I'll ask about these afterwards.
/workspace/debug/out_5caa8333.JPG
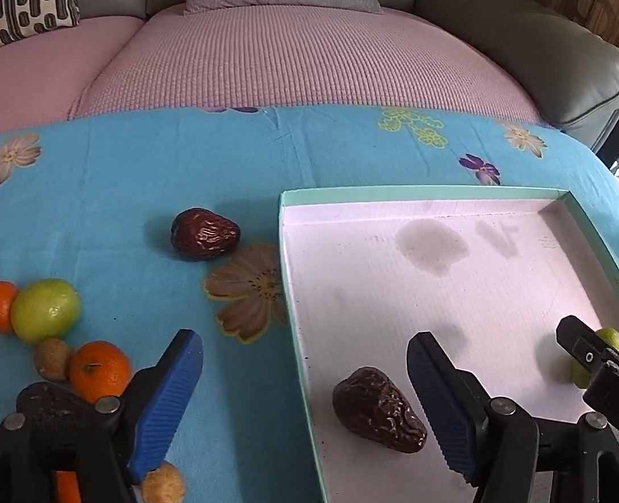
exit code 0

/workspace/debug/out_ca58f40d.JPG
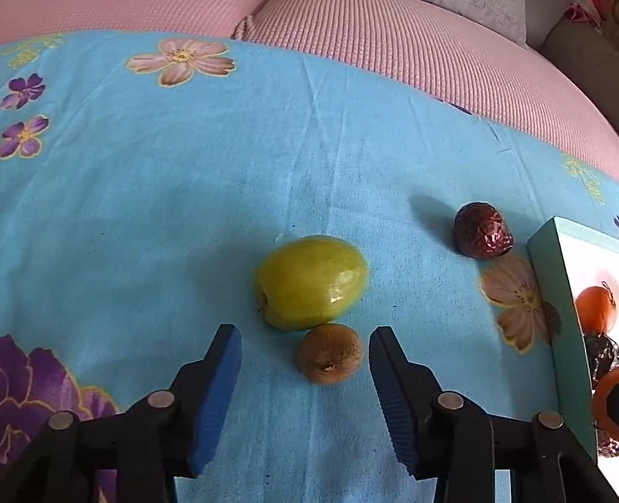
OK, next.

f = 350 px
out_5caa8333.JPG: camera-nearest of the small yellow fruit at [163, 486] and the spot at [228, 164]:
The small yellow fruit at [163, 486]
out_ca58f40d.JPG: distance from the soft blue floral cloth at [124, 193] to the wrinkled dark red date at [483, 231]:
199 mm
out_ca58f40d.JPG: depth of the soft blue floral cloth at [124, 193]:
164 mm
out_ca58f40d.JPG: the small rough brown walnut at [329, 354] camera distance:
130 mm
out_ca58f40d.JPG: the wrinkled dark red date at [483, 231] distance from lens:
183 mm
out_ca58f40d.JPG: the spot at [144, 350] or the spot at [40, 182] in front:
The spot at [144, 350]
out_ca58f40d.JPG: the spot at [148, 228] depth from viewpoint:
158 mm
